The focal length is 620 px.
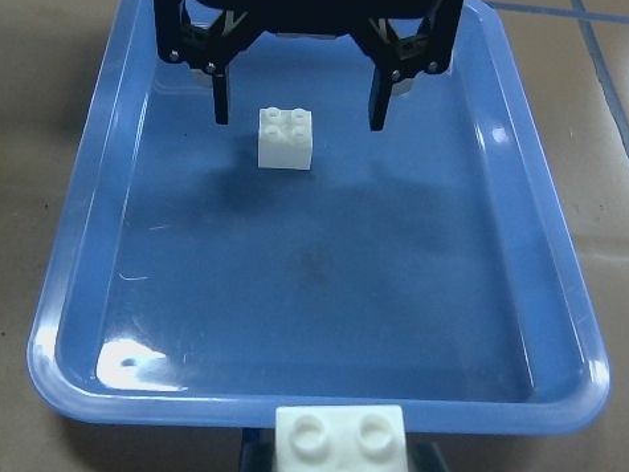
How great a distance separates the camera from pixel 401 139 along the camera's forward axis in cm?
40.6

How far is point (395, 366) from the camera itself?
307 millimetres

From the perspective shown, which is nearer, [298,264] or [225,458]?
[225,458]

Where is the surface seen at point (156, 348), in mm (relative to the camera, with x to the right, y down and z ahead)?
(-77, 55, 298)

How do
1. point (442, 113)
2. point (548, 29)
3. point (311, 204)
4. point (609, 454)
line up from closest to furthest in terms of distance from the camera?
point (609, 454) → point (311, 204) → point (442, 113) → point (548, 29)

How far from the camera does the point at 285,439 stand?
14.7 cm

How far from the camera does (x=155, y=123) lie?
1.281ft

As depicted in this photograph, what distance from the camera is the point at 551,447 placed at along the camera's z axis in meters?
0.291

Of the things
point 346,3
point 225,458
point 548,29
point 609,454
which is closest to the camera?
point 346,3

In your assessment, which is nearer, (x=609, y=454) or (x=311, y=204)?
(x=609, y=454)

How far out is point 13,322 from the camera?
29.9cm

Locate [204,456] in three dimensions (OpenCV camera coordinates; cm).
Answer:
(-4.9, 9.8, 27.0)

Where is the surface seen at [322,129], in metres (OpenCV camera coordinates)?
(0.005, -0.069, 0.404)

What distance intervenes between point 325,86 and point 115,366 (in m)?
0.239

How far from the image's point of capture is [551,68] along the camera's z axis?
1.550 ft

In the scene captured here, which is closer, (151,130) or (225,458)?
(225,458)

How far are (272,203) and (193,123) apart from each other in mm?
81

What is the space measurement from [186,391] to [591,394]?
0.183 m

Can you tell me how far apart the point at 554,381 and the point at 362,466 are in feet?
0.595

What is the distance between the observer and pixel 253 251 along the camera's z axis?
33.9 cm

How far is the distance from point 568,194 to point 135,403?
0.291 m

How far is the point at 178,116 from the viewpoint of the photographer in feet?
1.305

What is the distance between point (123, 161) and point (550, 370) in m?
0.258
